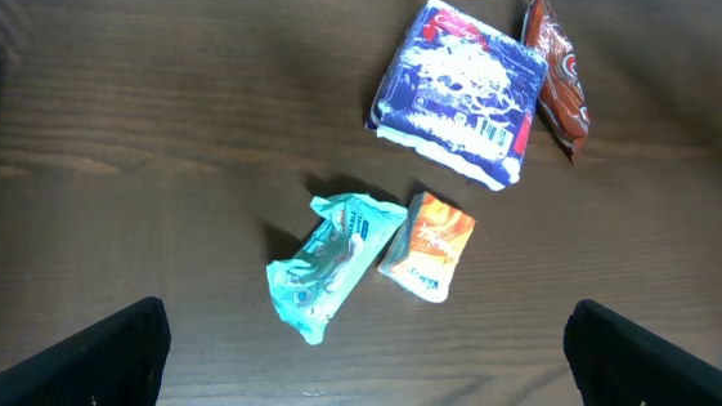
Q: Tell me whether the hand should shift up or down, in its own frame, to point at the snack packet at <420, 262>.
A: down
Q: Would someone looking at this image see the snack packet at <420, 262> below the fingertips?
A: no
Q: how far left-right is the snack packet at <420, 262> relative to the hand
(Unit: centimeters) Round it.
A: 4 cm to the right
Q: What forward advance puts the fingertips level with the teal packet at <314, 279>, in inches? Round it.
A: 6 in
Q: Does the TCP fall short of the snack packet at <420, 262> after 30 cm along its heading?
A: no
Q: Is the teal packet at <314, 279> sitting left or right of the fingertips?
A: left
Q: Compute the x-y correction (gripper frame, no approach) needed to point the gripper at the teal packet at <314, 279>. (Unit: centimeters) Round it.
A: 4 cm to the left, then 12 cm down
